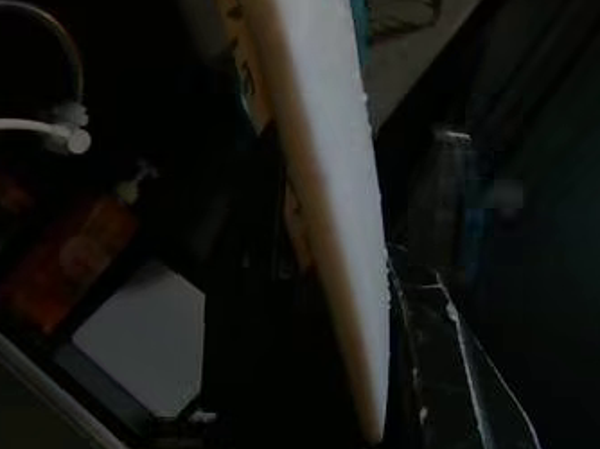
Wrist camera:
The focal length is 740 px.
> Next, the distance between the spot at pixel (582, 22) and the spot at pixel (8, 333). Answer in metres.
About 1.040 metres
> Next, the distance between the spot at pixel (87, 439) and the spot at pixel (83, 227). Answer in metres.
About 0.286 metres
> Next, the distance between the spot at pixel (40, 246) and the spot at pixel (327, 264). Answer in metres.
About 0.985 metres
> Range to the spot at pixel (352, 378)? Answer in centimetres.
About 7.0 centimetres
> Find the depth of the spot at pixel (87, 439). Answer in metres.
About 0.837 metres
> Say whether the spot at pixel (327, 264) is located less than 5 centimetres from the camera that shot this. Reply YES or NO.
NO
